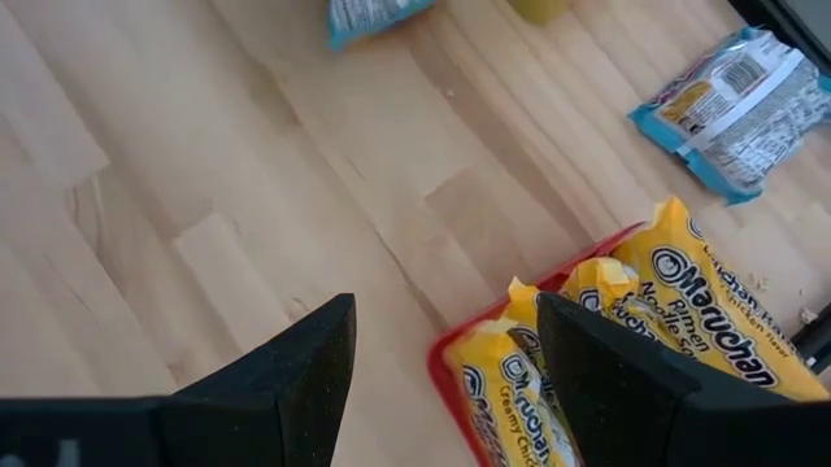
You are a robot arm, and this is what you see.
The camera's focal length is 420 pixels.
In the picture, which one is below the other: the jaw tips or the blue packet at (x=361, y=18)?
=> the jaw tips
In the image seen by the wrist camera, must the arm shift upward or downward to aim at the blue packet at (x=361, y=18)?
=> up
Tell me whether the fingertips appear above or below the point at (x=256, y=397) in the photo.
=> above
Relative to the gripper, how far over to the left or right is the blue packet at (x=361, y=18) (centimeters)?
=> 4.9 cm to the left
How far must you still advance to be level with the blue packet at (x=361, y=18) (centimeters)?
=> ~26.1 cm
